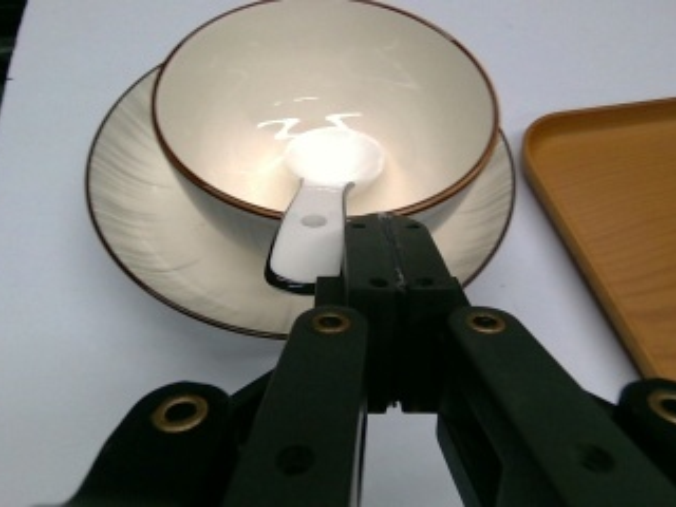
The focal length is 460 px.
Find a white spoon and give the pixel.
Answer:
(317, 191)

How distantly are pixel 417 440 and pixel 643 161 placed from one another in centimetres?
19.5

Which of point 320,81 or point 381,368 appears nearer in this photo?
point 381,368

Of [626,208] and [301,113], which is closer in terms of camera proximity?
[301,113]

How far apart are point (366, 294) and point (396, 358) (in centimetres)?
1.4

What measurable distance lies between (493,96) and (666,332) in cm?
12.3

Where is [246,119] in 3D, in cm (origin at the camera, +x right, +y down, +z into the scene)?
(-3.7, -5.5, 18.7)

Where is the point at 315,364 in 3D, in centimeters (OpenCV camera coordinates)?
(-0.3, 1.6, 6.5)

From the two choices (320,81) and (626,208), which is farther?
(626,208)

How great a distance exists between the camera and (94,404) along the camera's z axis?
0.529ft

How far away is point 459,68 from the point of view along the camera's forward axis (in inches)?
6.71

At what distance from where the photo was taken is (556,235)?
214 mm

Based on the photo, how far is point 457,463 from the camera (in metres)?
0.077

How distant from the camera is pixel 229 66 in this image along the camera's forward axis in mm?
180

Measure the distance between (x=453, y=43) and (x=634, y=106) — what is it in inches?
5.77

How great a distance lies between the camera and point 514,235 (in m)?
0.213

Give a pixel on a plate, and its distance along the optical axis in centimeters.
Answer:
(144, 243), 18.3 centimeters

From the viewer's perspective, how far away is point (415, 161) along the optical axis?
0.182 metres

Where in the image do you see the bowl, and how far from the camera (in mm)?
(252,72), 187 mm

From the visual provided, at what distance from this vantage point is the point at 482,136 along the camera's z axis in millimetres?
154
